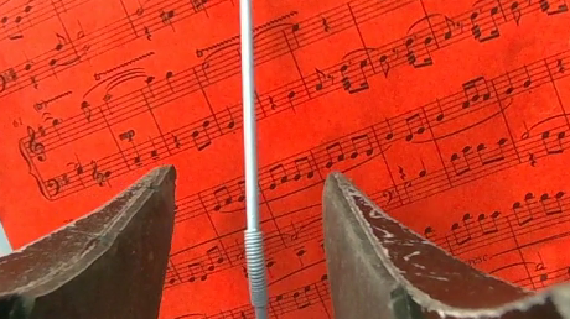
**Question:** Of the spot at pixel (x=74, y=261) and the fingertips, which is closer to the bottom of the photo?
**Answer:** the spot at pixel (x=74, y=261)

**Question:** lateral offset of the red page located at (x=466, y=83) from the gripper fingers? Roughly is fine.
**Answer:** right 65 mm

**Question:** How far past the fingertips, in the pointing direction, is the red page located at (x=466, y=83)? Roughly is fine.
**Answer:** 29 mm

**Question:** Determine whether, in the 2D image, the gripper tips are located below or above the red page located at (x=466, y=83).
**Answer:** below

